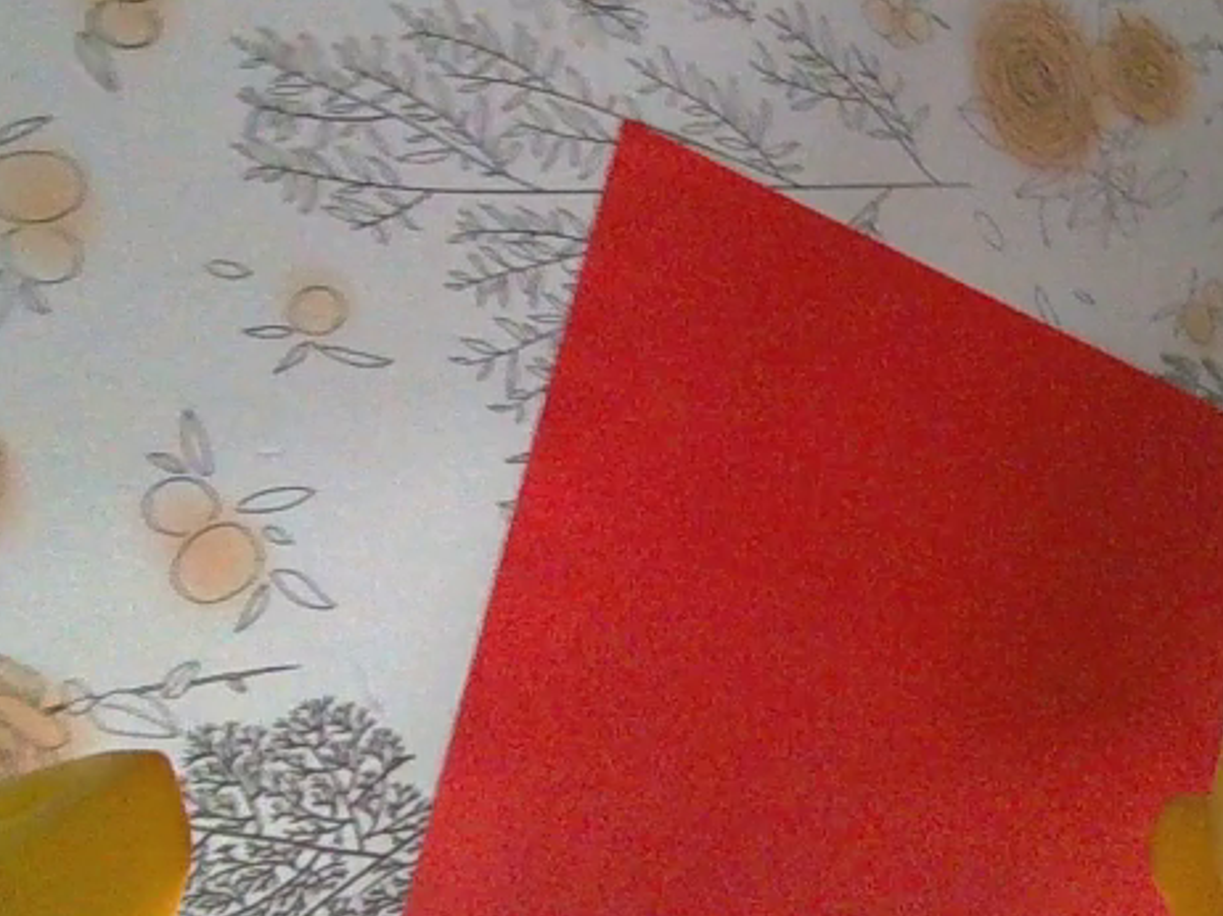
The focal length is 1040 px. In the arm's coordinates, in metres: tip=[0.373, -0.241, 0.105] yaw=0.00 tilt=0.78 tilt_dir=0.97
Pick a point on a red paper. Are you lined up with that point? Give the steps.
Red paper: pixel (845, 687)
Where the gripper would land if lowered straight down: (437, 702)
Offset right in the picture: about 0.082 m
Offset up in the picture: about -0.002 m
Picture right, in the arm's axes = (cos(yaw), sin(yaw)) = (cos(0.00), sin(0.00)) = (1.000, 0.000)
Picture up, in the arm's axes = (-sin(yaw), cos(yaw)) = (0.000, 1.000)
Move = offset right * picture right + offset up * picture up = 0.082 * (1.000, 0.000) + (-0.002) * (0.000, 1.000) = (0.082, -0.002) m
Target = tip + move = (0.373, -0.241) + (0.082, -0.002) = (0.455, -0.243) m
Length of the move = sqrt(0.082^2 + (-0.002)^2) = 0.082 m
Lined up (within 0.02 m)? 0.082 >= 0.02, so no
